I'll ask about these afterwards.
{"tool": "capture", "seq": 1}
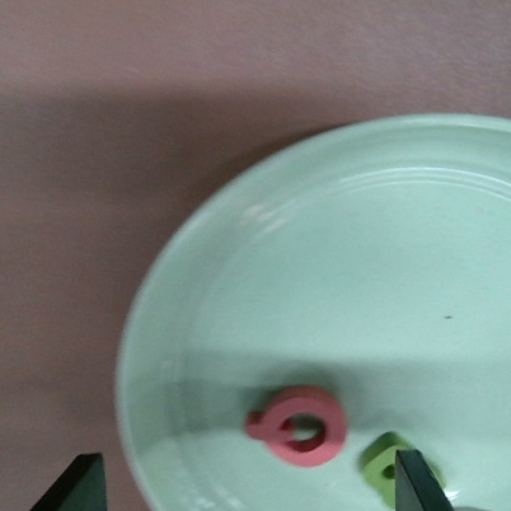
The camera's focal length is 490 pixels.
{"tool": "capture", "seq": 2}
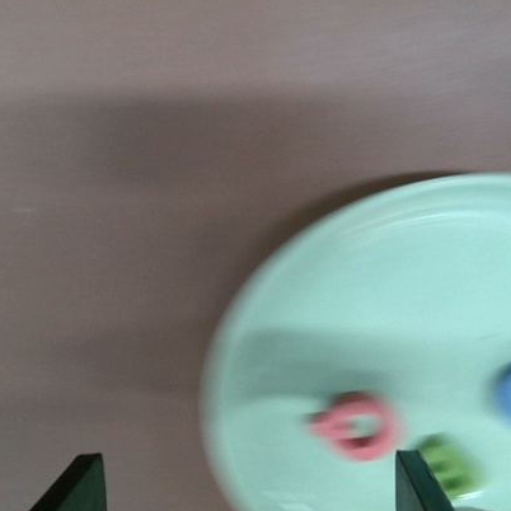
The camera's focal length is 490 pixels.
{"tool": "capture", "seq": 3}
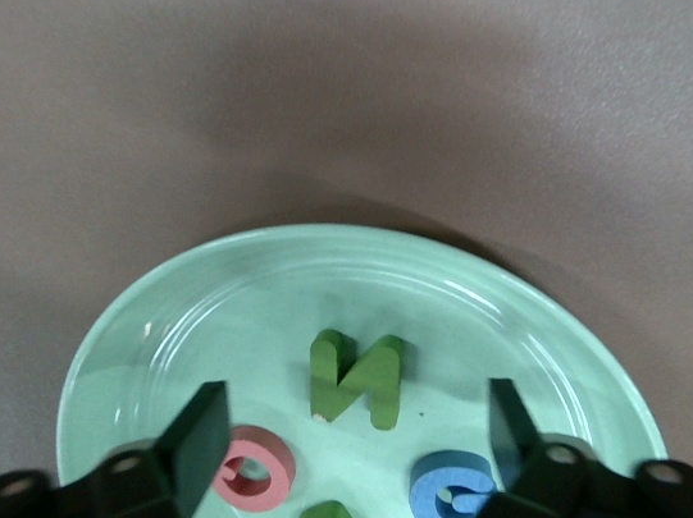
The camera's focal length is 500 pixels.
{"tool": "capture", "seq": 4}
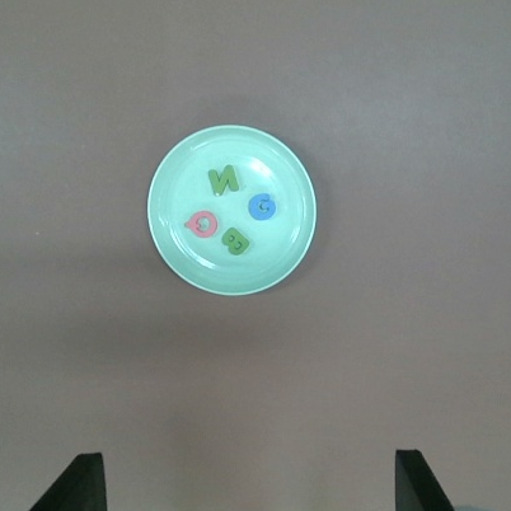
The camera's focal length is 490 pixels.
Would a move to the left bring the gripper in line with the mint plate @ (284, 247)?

No

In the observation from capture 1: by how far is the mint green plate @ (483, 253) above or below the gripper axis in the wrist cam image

Nudge it 6.8 centimetres up.

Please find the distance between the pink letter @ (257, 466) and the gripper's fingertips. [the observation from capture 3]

The gap is 5.5 centimetres.

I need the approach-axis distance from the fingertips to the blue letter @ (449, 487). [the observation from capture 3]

Something like 0.6 centimetres.

